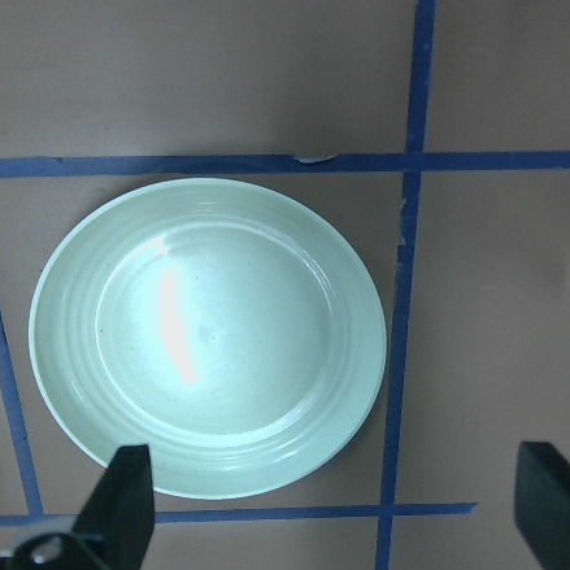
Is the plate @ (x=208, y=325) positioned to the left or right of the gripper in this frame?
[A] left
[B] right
[A]
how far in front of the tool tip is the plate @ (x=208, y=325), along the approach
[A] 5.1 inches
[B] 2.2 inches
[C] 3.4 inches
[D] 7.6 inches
[D]
